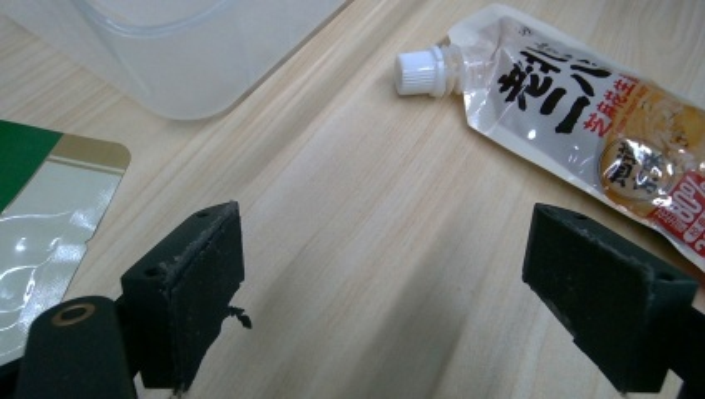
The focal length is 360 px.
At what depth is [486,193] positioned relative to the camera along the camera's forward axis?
14.4cm

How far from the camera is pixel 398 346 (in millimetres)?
116

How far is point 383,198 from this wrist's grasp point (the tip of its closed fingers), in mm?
27

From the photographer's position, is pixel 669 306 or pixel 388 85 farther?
pixel 388 85

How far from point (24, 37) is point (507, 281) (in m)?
0.229

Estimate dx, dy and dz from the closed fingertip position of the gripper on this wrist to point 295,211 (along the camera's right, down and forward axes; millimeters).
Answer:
(-31, -3, 21)

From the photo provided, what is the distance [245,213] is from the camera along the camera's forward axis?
0.434 feet

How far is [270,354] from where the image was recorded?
112 millimetres

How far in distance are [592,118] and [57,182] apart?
203 mm

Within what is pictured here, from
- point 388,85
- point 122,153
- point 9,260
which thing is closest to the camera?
point 9,260

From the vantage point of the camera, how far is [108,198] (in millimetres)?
131

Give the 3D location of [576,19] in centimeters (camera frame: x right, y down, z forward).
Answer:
(12.3, -10.0, 19.7)

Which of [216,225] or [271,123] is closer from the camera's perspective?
[216,225]

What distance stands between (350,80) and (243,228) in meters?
0.083

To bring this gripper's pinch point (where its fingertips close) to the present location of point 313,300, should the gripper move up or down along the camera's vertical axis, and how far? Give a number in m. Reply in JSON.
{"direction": "down", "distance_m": 0.026}

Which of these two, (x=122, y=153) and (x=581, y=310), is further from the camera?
(x=122, y=153)

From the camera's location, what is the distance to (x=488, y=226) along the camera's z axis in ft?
0.449

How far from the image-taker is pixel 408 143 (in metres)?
0.151

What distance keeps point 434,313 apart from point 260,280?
60 mm

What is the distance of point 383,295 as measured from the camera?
0.123 metres

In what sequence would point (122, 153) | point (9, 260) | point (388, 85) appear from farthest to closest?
point (388, 85) > point (122, 153) > point (9, 260)

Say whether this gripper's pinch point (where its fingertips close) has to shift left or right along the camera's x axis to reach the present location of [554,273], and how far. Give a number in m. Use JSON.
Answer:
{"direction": "right", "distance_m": 0.038}

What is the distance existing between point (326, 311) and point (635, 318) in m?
0.083

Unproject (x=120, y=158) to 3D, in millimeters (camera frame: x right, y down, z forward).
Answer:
(-90, -16, 138)

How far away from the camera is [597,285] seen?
0.072 meters

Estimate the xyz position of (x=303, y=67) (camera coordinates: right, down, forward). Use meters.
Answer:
(-0.023, -0.061, 0.166)

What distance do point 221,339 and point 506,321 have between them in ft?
0.307
